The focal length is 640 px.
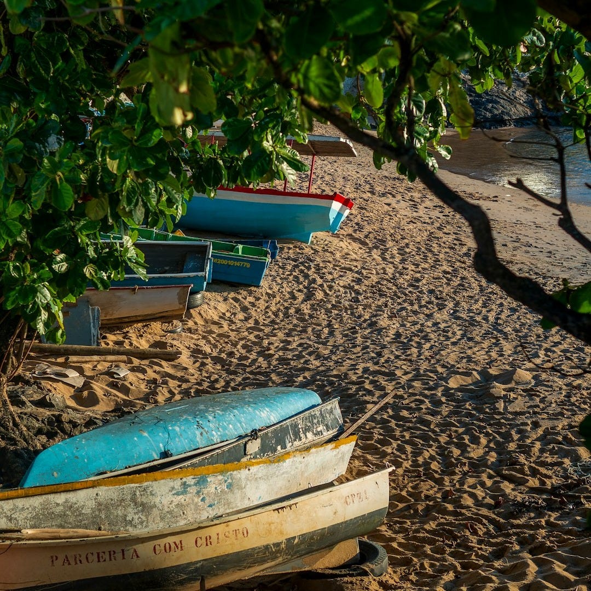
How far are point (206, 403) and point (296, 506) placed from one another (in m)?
1.24

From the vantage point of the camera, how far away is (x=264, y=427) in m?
4.84

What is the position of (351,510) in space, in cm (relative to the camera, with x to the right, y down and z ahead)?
(37, 145, 431)

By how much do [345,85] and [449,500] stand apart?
34.0m

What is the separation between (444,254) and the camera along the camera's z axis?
12516 millimetres

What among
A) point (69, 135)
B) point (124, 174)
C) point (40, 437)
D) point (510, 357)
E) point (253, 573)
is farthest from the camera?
point (510, 357)

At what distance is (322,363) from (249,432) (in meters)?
3.25

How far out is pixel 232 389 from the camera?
7.09 metres

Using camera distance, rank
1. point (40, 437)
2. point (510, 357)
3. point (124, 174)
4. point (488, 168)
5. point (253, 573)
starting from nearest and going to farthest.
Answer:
point (124, 174)
point (253, 573)
point (40, 437)
point (510, 357)
point (488, 168)

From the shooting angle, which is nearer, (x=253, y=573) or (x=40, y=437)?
(x=253, y=573)

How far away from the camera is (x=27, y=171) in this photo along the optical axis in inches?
117

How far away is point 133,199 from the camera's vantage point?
2.70 meters

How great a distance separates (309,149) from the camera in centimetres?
1166

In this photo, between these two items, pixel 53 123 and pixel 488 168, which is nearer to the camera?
pixel 53 123

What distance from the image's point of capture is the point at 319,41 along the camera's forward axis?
4.28 ft

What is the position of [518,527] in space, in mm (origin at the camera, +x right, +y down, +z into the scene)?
(1669, 1739, 4785)

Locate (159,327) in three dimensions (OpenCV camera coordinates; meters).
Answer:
(-1.82, 0.43, 8.57)

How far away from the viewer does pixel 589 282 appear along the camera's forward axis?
5.88 feet

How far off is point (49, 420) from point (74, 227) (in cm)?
220

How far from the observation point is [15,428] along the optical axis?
4.76m

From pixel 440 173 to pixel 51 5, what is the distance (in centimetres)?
2024

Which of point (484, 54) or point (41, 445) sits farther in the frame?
point (41, 445)

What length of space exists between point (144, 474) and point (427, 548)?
2.26 metres
